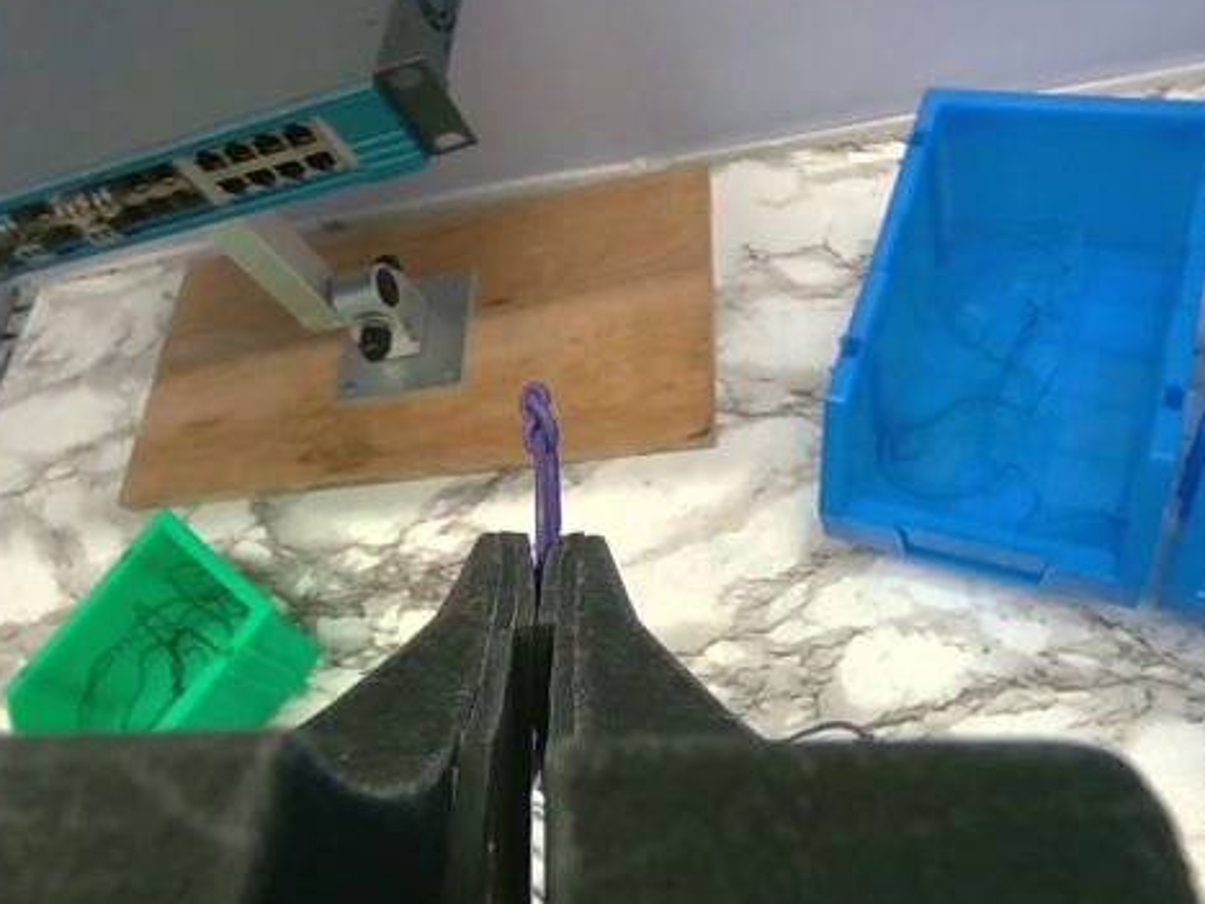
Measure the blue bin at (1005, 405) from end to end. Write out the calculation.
Actual size: about 24.6 cm
Edges: (979, 570), (1058, 97)
Apparent size = sqrt((1058 - 979)^2 + (570 - 97)^2) = 480 px
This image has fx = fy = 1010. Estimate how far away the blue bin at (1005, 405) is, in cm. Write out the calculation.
Distance from the camera = focal length * actual size / apparent size = 1010 * 24.6 / 480 = 51.8 cm
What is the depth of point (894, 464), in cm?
56.7
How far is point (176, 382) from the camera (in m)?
0.772
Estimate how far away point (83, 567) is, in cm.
72.9
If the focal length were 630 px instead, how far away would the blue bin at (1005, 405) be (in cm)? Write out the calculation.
Distance from the camera = focal length * actual size / apparent size = 630 * 24.6 / 480 = 32.3 cm
